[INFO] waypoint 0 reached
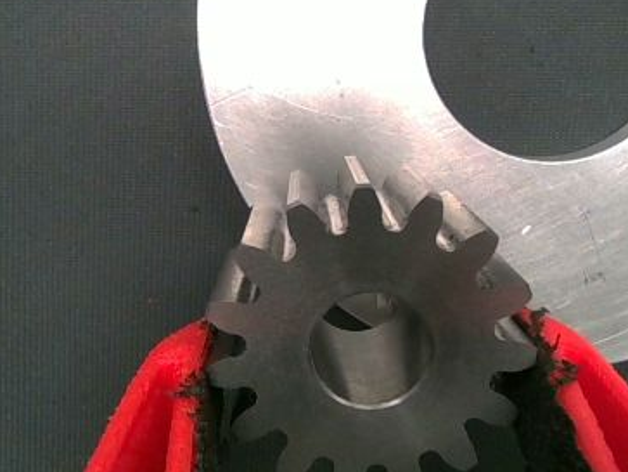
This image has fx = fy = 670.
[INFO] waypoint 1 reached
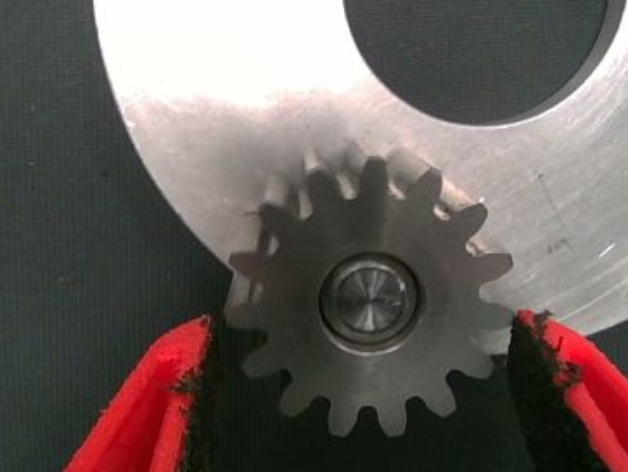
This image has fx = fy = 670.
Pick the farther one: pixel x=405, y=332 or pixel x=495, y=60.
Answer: pixel x=495, y=60
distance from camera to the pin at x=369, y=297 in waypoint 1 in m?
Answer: about 0.094 m
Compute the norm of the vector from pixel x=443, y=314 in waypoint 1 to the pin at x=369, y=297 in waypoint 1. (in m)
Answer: about 0.011 m
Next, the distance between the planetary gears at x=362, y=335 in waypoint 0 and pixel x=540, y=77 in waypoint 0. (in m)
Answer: about 0.068 m
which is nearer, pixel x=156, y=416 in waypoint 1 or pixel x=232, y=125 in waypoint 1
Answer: pixel x=156, y=416 in waypoint 1
